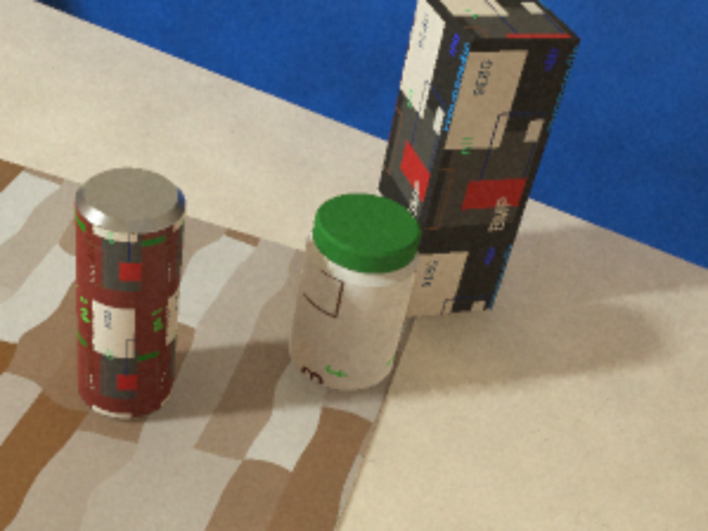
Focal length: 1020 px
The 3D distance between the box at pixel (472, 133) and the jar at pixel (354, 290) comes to 11.7 centimeters.
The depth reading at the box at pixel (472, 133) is 58.4 centimeters.
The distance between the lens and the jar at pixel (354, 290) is 54.6 centimeters.
